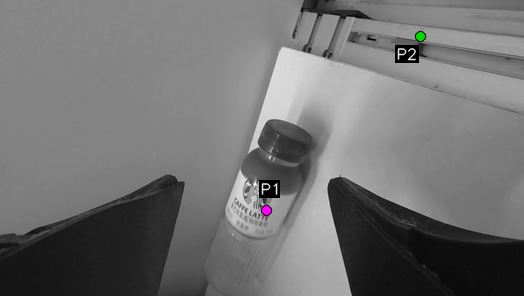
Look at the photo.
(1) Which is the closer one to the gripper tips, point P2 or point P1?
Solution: point P1
